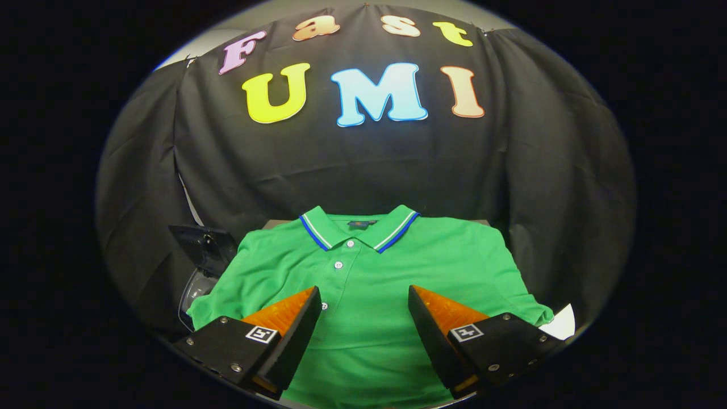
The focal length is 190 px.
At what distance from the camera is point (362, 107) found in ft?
2.022

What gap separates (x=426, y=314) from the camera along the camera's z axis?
0.099 metres

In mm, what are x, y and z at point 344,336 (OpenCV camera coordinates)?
(-21, 123, 126)

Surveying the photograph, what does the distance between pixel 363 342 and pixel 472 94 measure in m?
0.891

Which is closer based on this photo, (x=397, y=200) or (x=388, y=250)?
(x=388, y=250)

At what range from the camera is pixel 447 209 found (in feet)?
2.704

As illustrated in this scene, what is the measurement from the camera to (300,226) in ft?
0.902

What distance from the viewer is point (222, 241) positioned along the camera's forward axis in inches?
12.36

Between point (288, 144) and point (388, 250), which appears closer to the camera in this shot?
point (388, 250)

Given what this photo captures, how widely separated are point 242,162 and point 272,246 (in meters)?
0.692

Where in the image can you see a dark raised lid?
(204, 247)

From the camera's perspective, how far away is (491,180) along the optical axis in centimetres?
69.8

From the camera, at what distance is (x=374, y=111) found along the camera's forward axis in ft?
2.038

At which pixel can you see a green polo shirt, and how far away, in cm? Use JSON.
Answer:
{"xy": [369, 267], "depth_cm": 19.7}

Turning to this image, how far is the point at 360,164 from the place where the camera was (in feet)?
2.423

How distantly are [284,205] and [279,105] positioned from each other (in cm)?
52.7

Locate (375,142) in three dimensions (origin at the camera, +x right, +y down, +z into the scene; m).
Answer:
(0.027, -0.315, 0.687)

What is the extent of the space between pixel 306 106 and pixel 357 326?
811mm

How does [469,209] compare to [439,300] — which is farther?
[469,209]
